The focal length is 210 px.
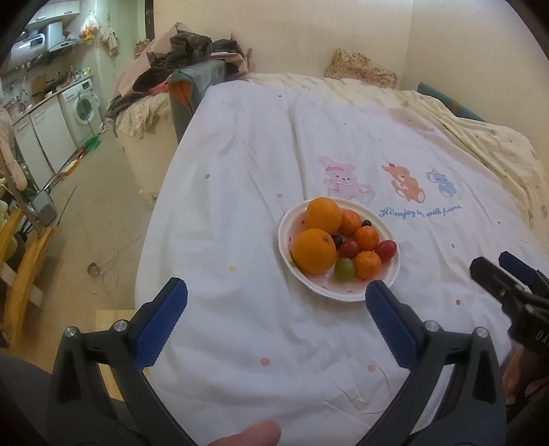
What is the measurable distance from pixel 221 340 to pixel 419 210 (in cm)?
44.7

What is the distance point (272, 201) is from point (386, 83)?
171.2 cm

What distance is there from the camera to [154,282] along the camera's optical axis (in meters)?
0.26

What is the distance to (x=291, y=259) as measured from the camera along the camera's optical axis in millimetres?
285

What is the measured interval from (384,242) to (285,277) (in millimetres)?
162

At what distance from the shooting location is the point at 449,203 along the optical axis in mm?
398

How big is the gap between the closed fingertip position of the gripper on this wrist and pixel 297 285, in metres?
0.15

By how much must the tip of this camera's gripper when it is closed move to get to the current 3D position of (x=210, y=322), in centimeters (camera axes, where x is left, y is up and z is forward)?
(7.4, -8.1, 8.2)

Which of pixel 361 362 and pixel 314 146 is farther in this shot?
pixel 314 146

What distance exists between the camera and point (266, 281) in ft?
0.86

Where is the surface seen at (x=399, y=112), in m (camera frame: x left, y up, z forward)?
(-0.551, 0.478, 0.731)

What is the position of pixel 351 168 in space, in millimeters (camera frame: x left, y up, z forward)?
(-179, 123, 469)

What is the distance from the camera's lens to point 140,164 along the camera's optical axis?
2.552 feet

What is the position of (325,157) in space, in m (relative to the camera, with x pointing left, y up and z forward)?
(-0.120, 0.153, 0.488)

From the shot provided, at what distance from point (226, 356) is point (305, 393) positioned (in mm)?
96

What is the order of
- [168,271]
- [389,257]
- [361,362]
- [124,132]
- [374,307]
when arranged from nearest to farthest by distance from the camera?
1. [374,307]
2. [361,362]
3. [168,271]
4. [389,257]
5. [124,132]

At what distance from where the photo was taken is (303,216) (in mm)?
351

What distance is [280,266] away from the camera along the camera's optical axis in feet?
0.92

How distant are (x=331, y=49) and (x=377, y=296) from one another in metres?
1.77

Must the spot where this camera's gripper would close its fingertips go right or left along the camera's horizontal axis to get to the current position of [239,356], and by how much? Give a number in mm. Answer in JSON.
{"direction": "left", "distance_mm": 40}

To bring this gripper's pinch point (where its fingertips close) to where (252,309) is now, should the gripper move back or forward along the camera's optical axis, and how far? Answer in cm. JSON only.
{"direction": "forward", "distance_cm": 10.4}

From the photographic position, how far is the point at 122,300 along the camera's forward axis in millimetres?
669

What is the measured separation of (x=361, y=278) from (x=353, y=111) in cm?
71.2

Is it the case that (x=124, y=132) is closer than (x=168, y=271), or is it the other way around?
(x=168, y=271)

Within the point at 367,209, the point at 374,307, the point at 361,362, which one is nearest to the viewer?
the point at 374,307

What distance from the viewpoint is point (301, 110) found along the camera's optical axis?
0.61 meters
